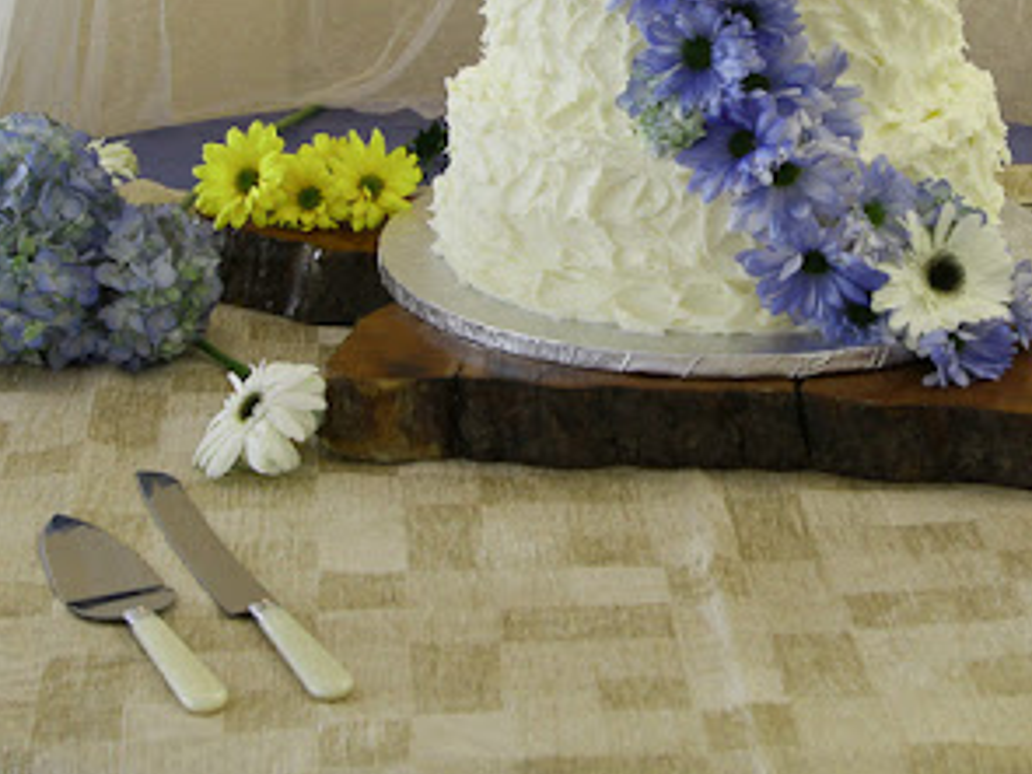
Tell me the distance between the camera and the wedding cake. Approximately 1.82 m.
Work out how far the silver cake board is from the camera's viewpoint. Around 1.86 m.
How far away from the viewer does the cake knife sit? Maybe 1.72 m.
